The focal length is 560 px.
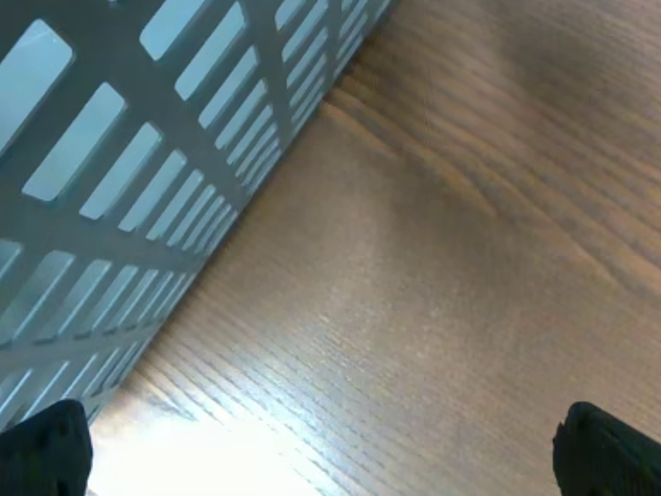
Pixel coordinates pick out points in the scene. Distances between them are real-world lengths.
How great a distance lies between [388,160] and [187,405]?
6.92 inches

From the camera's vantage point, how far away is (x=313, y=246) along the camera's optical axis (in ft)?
1.024

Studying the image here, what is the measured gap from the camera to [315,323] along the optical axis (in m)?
0.306

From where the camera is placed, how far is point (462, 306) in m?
0.304

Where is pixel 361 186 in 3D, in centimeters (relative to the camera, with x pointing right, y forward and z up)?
(1.7, 31.5, 3.5)

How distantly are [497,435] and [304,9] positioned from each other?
22.9cm

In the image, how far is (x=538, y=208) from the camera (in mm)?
309

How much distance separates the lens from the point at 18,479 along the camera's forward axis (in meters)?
0.076

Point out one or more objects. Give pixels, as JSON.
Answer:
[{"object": "grey basket", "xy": [24, 184]}]

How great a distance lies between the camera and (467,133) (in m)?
0.317

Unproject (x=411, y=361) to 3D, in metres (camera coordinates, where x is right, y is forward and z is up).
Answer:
(0.043, 0.301, -0.060)

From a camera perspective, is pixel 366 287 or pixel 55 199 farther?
pixel 366 287

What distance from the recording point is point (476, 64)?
0.322 metres

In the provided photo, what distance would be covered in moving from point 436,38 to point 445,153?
0.070m

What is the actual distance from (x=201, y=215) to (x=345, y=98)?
0.445 ft

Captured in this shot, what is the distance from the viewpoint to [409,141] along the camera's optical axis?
1.042ft

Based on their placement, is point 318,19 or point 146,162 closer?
point 146,162

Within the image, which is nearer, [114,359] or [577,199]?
[114,359]
